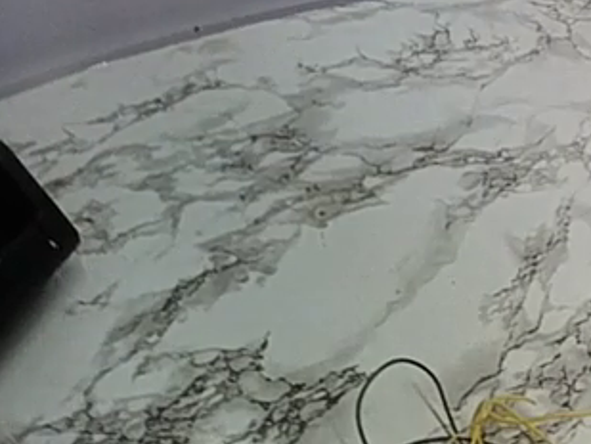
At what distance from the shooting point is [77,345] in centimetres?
32.3

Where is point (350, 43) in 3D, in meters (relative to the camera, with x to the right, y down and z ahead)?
(0.043, -0.147, 0.516)

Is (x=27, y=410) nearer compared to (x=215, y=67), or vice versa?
(x=27, y=410)

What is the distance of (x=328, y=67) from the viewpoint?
1.612ft

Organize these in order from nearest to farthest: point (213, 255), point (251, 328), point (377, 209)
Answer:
point (251, 328) → point (213, 255) → point (377, 209)

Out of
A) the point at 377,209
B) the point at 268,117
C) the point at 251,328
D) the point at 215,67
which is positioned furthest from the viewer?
the point at 215,67

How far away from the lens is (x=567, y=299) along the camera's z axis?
0.357m

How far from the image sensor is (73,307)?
339 mm

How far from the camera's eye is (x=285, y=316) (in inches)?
13.39

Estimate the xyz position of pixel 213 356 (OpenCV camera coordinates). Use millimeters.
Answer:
(-42, 68, 323)

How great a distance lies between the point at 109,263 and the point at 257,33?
0.249 m

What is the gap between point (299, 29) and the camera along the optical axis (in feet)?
1.722

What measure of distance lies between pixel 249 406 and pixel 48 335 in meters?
0.117

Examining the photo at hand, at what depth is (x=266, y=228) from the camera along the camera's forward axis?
38.1 cm

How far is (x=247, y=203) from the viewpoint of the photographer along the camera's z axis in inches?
15.47

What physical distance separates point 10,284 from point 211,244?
0.385 feet

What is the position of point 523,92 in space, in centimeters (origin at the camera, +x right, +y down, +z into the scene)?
(17.9, -10.7, 49.0)

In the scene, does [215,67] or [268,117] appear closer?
[268,117]

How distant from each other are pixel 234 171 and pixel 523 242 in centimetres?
18.7

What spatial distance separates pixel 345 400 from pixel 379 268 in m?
0.086

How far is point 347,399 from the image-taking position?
0.310 metres
